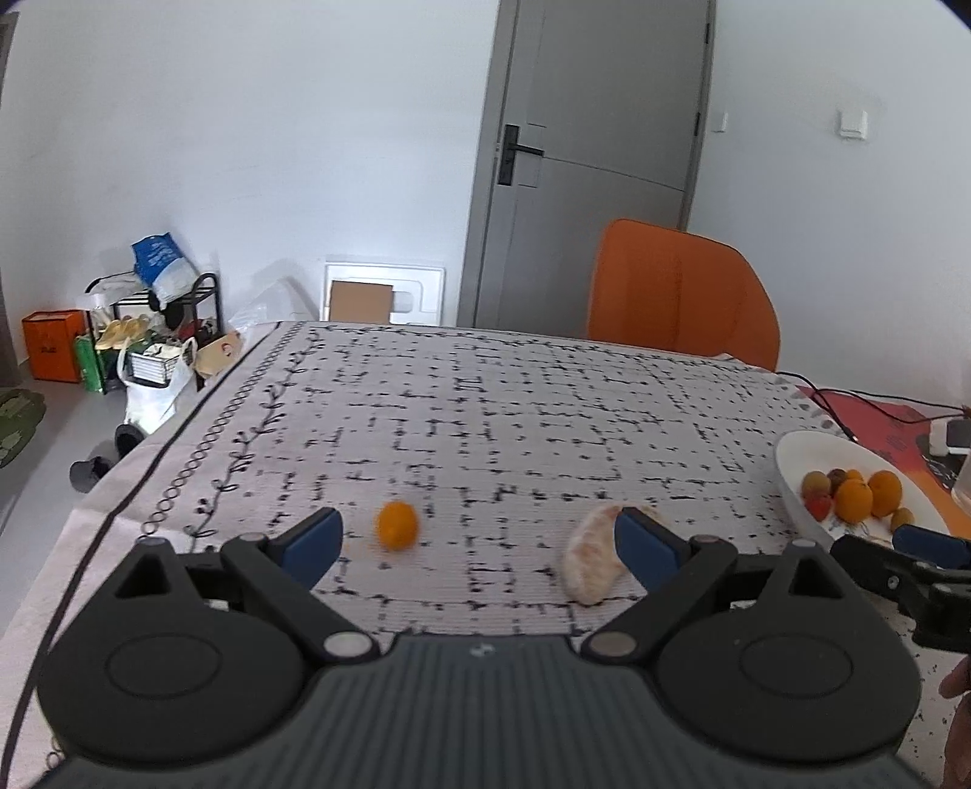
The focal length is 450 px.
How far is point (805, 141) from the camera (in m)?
0.907
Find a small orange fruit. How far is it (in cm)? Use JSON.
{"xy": [395, 524], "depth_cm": 23.0}
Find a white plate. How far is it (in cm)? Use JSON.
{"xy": [800, 453], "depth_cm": 32.6}
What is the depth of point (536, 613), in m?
0.209
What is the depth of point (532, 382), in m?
0.432
